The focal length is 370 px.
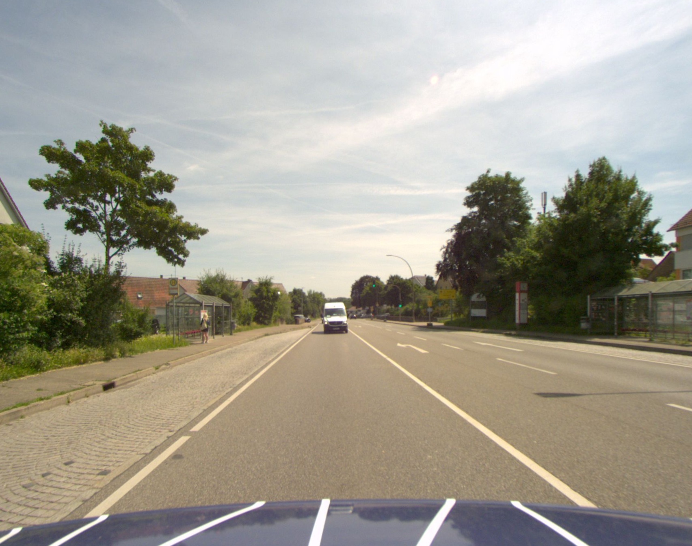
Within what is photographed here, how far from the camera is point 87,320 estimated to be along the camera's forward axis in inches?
434

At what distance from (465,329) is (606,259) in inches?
460

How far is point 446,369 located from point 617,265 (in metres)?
16.3

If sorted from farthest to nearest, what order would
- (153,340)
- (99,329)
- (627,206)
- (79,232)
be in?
(627,206) > (153,340) > (79,232) > (99,329)

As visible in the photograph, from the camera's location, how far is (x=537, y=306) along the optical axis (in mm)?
26484

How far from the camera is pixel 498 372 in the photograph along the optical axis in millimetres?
9976

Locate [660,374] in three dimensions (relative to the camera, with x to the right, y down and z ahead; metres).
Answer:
(7.89, 2.60, 9.51)

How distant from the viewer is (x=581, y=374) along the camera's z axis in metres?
9.63

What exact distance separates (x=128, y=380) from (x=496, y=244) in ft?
105

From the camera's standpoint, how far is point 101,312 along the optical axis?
37.4 ft

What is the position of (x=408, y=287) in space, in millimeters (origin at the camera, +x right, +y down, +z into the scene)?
(12836, 3443, 78330)

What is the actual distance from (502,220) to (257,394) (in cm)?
3567

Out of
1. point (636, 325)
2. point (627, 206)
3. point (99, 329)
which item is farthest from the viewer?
point (627, 206)

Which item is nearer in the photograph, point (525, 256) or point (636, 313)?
point (636, 313)

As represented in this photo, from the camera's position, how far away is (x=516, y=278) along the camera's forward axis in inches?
1141

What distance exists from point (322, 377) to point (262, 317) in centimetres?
3360

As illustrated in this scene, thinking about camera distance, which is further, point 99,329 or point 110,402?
point 99,329

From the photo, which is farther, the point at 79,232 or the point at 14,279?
the point at 79,232

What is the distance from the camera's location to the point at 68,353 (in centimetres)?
1030

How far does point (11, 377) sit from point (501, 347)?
17.3 metres

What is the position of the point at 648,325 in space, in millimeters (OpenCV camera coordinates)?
(15692, 2854, 19971)

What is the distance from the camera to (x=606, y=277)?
71.6 ft

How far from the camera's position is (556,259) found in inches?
935
